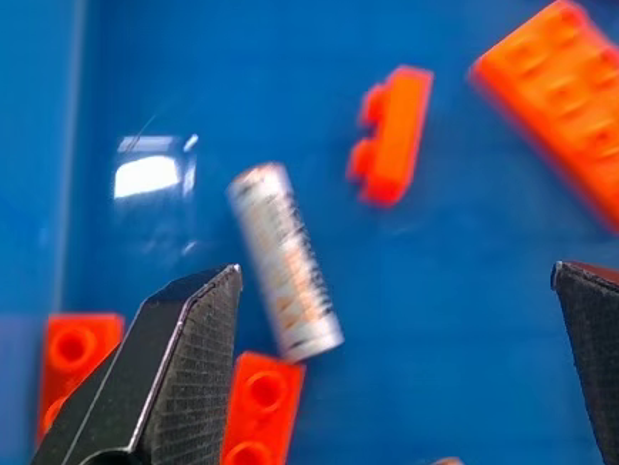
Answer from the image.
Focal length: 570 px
which is nearer, the spot at pixel x=133, y=448 or the spot at pixel x=602, y=100
Return JSON.
Answer: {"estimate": "spot at pixel x=133, y=448"}
Judging from the image, how far is the spot at pixel x=372, y=388 from the spot at pixel x=602, y=100? Report lengths in metres. Return JSON.
Answer: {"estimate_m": 0.093}
Which sits closer to the camera, the spot at pixel x=566, y=160 or the spot at pixel x=213, y=358, in this frame? Return JSON.
Answer: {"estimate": "spot at pixel x=213, y=358"}
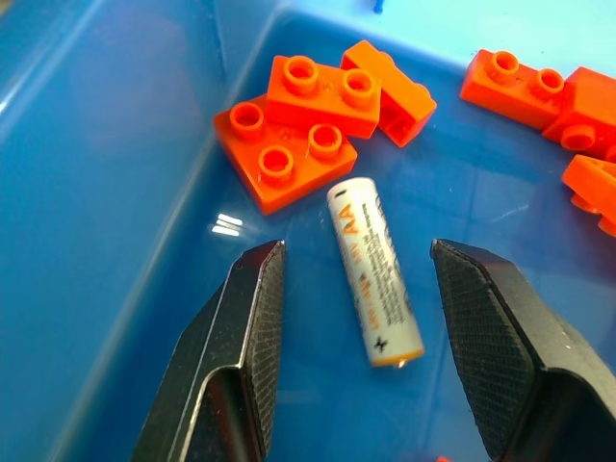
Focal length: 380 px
which is nearer, the spot at pixel x=493, y=221 or the spot at pixel x=66, y=40
Return JSON.
Answer: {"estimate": "spot at pixel x=66, y=40"}
Judging from the image, how far is the spot at pixel x=307, y=245 from the spot at pixel x=461, y=320? Report lengths in metres. Return JSON.
Answer: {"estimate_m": 0.046}
Which sits closer to the camera, the spot at pixel x=205, y=331 or the spot at pixel x=307, y=245, in this frame? Return JSON.
Answer: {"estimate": "spot at pixel x=205, y=331"}
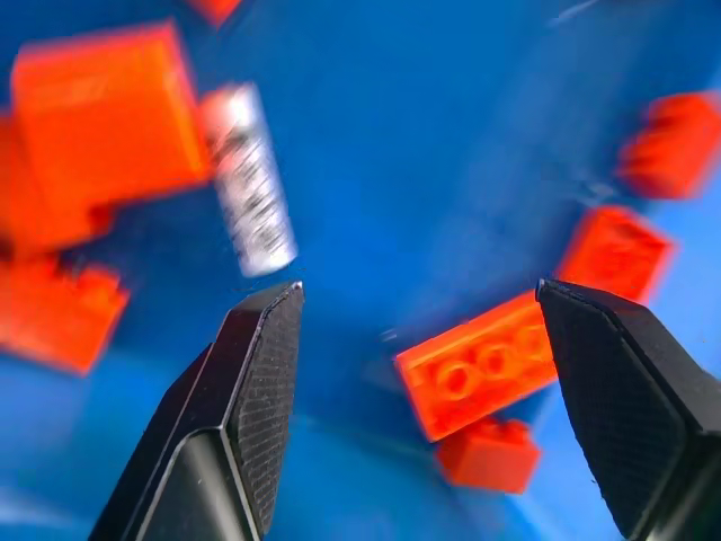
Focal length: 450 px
which is nearer, the spot at pixel x=134, y=289 or the spot at pixel x=614, y=343
Return JSON.
Answer: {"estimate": "spot at pixel x=614, y=343"}
Judging from the image, how far is the spot at pixel x=402, y=310 from the spot at pixel x=447, y=384? Report lengths in metres. Return JSON.
Answer: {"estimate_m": 0.027}
Which sits closer to the camera, the spot at pixel x=402, y=310 or the spot at pixel x=233, y=435, in this frame? Return JSON.
Answer: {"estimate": "spot at pixel x=233, y=435"}
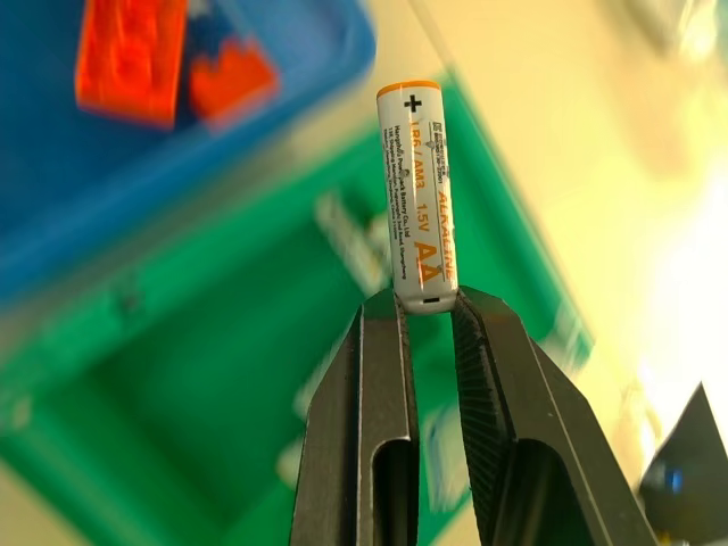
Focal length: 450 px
which is nearer, the spot at pixel x=687, y=218 or the spot at pixel x=619, y=371
Return JSON.
Answer: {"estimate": "spot at pixel x=619, y=371"}
Judging from the image, how far is the spot at pixel x=327, y=297 from the spot at pixel x=687, y=218? Report lengths in metres. Return JSON.
Answer: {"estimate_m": 0.320}
Which sits closer to the camera, the spot at pixel x=130, y=87 or the spot at pixel x=365, y=255, in this frame? Return JSON.
Answer: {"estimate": "spot at pixel x=130, y=87"}
